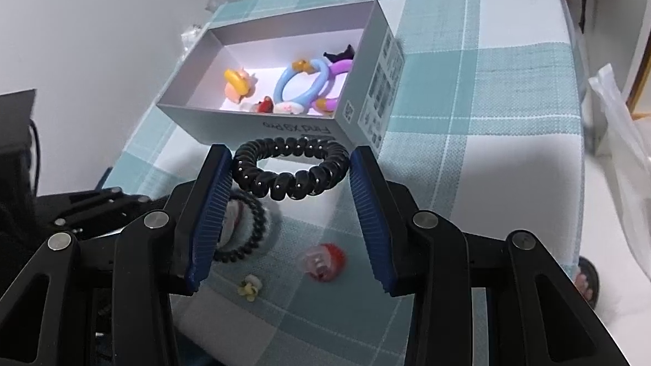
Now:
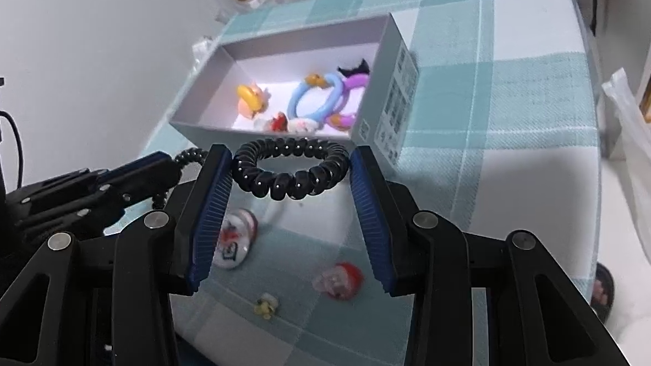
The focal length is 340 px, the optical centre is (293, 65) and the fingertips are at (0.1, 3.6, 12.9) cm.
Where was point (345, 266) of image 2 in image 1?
[328, 247]
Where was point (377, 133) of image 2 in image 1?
[361, 115]
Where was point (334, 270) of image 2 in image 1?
[317, 250]
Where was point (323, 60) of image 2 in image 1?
[310, 46]
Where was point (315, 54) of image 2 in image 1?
[302, 40]
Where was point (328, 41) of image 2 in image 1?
[315, 26]
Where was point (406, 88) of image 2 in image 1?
[391, 73]
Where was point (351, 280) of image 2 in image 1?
[334, 261]
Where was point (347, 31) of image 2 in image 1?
[334, 16]
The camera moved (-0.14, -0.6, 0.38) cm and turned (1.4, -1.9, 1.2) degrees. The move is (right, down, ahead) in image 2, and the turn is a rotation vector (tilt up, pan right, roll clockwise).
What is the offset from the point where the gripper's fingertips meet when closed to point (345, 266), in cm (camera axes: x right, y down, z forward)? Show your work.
Same point in image 1: (328, 247)
Lens distortion: too large to triangulate
Depth ≈ 16.7 cm
Right of the camera ≈ 2.9 cm
Down from the camera ≈ 11.4 cm
Offset = (right, down, depth) - fingertips = (2.9, 11.4, 16.7) - (0.1, 3.6, 12.9) = (2.8, 7.8, 3.8) cm
Would the fingertips close on that exact spot? no
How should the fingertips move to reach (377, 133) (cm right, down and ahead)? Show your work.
Same point in image 1: (361, 115)
Lens distortion: too large to triangulate
Depth ≈ 18.6 cm
Right of the camera ≈ 4.7 cm
Down from the camera ≈ 3.9 cm
Offset = (right, down, depth) - fingertips = (4.7, 3.9, 18.6) - (0.1, 3.6, 12.9) = (4.6, 0.3, 5.7) cm
Would the fingertips close on that exact spot? no
